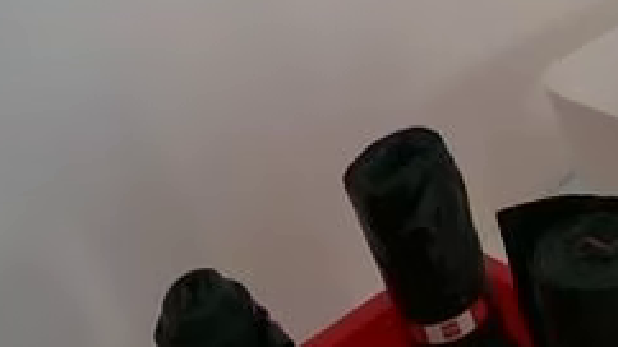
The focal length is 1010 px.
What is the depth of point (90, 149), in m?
0.49
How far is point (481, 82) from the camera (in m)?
0.61
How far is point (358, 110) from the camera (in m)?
0.57
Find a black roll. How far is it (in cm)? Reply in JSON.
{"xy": [404, 184], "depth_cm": 39.0}
